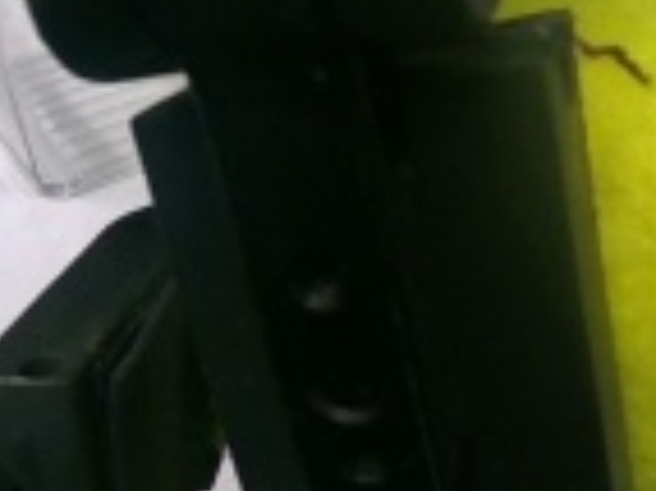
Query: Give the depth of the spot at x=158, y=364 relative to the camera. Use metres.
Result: Approximately 0.080 m
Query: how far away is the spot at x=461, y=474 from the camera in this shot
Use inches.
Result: Approximately 1.9 in
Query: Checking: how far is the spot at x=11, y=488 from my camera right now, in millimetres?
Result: Approximately 70 mm
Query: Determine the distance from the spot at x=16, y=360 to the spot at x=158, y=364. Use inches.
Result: Approximately 0.5 in
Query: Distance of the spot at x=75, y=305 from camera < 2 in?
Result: Nope
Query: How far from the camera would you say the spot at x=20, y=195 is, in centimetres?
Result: Approximately 28.8 cm
